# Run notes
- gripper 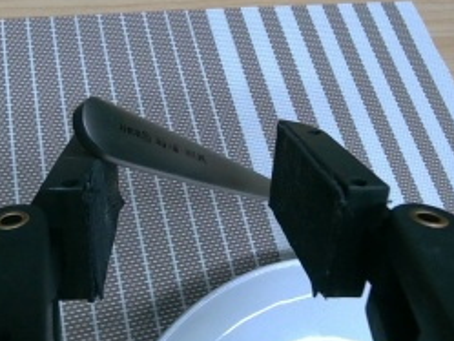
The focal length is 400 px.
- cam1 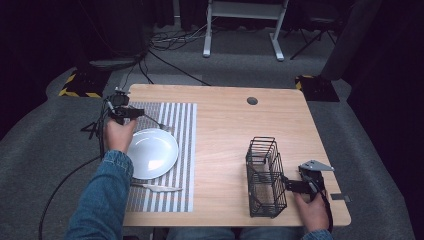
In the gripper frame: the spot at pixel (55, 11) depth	21 cm
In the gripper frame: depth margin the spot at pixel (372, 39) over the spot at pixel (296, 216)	16 cm
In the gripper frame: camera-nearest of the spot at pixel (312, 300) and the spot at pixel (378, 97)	the spot at pixel (312, 300)
